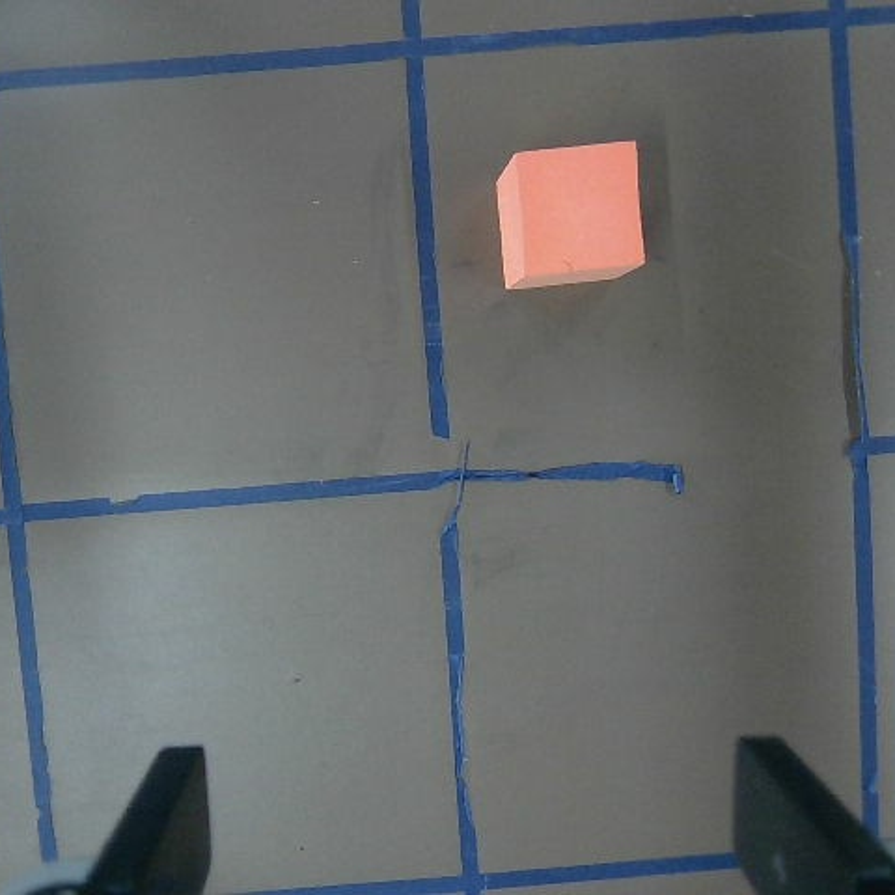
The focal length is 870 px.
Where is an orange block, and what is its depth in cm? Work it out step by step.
Position in the image: (571, 215)
Opposite edges: (499, 222), (640, 209)
Size in pixels = √((640 - 499)² + (222 - 209)²) = 142 px
Actual size ≈ 7.3 cm
Depth = focal length × actual size / size in pixels = 870 × 7.3 / 142 = 44.7 cm
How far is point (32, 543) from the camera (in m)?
0.491
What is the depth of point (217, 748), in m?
0.499
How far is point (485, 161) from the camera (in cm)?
48.1
